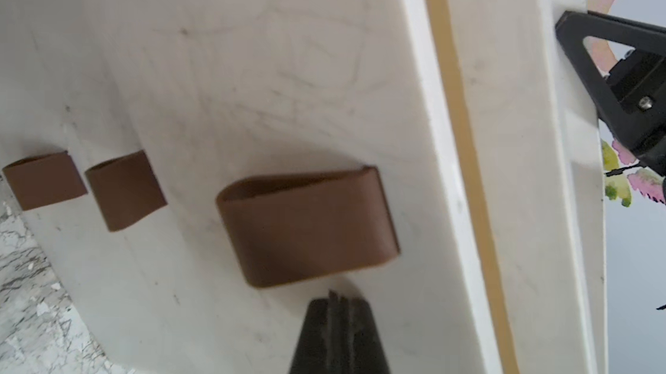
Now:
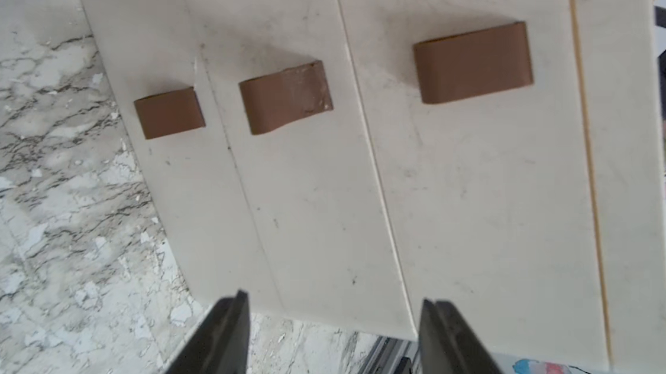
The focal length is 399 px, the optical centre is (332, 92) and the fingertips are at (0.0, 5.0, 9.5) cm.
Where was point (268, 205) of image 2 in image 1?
[165, 280]
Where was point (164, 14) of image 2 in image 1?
[24, 70]
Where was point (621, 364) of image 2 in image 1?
out of view
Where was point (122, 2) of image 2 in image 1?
out of view
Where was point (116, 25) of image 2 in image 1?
out of view
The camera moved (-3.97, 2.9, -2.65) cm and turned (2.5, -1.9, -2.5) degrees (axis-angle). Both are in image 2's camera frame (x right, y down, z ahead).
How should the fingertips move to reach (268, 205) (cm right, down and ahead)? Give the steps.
Match in image 1: (165, 280)
Lens distortion: small
Without the rotation = (165, 280) rotated by (-2.5, 1.9, 2.5) degrees = (169, 292)
Disparity in x = 169 − 268 = -99 px
Pixels from centre = 169 − 332 = -163 px
Depth = (focal length × move right − pixels from centre × move ahead) ÷ disparity = (399 × (-3.97) − (-163) × (-2.65)) ÷ (-99) = (-1584.03 − 431.95) ÷ (-99) = -2015.98 ÷ (-99) = 20.4 cm
Right of the camera ≈ -3.3 cm
Down from the camera ≈ 5.4 cm
Offset = (right, down, depth) − fingertips = (-3.3, 5.4, 20.4) − (0.0, 5.0, 9.5) = (-3.3, 0.4, 10.9) cm
If I closed now, would that point be between the fingertips? no
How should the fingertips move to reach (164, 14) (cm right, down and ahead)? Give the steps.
Match in image 1: (24, 70)
Lens distortion: small
Without the rotation = (24, 70) rotated by (-2.5, 1.9, 2.5) degrees = (46, 75)
Disparity in x = 46 − 164 = -118 px
Pixels from centre = 46 − 332 = -286 px
Depth = (focal length × move right − pixels from centre × move ahead) ÷ disparity = (399 × (-3.97) − (-286) × (-2.65)) ÷ (-118) = (-1584.03 − 757.9) ÷ (-118) = -2341.93 ÷ (-118) = 19.8 cm
Right of the camera ≈ -8.4 cm
Down from the camera ≈ -3.7 cm
Offset = (right, down, depth) − fingertips = (-8.4, -3.7, 19.8) − (0.0, 5.0, 9.5) = (-8.4, -8.7, 10.3) cm
If I closed now, would that point be between the fingertips? no
